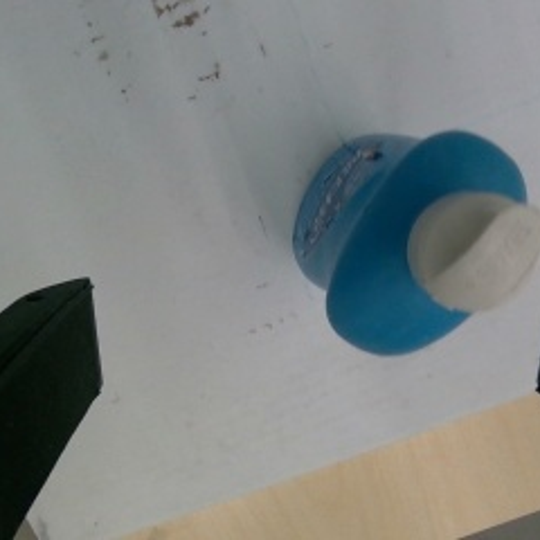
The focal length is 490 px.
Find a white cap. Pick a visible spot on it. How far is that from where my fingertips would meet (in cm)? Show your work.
Where the fingertips would meet: at (312, 298), depth ≈ 11.2 cm
White cap: at (478, 232), depth ≈ 12.3 cm
Ahead = object depth - fingertip depth = 12.3 - 11.2 = 1.1 cm
Right of the fingertips ≈ 4.3 cm
Down from the fingertips ≈ -1.6 cm
Total distance = √(ahead² + right² + down²) = √(1.1² + 4.3² + (-1.6)²) = 4.7 cm
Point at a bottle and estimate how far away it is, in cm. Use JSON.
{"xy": [421, 230], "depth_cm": 13.6}
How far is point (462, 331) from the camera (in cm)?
33.7
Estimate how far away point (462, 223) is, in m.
0.13
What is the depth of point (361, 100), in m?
0.30
